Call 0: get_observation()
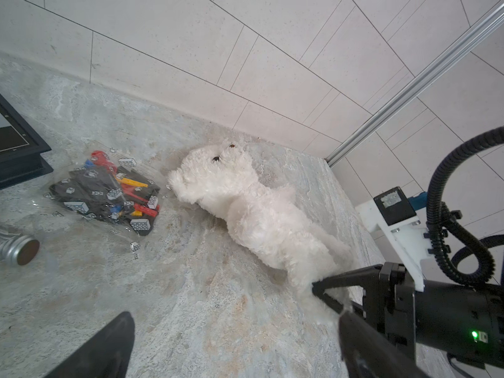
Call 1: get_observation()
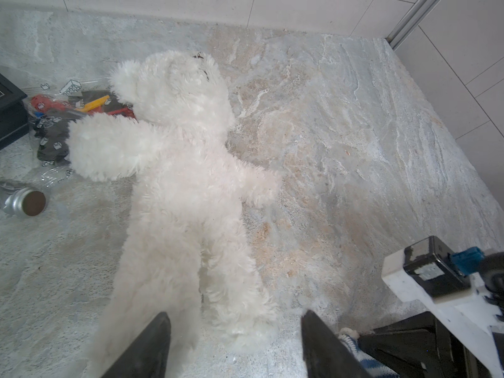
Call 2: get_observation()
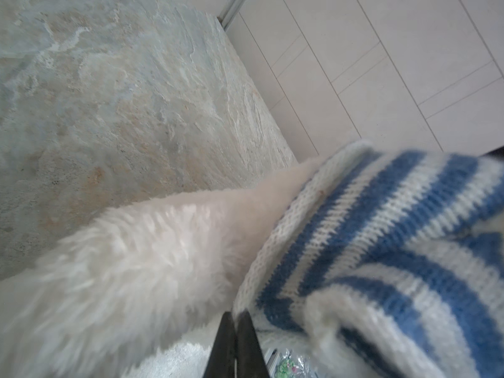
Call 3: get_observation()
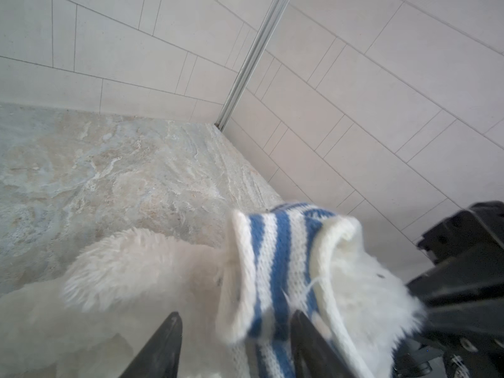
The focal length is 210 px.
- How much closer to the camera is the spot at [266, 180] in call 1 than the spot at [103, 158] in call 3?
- 18 cm
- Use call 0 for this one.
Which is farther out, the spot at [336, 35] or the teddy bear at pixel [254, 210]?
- the spot at [336, 35]
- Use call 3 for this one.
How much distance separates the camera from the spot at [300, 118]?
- 75 cm
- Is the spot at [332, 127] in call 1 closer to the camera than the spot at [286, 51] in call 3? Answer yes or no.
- yes
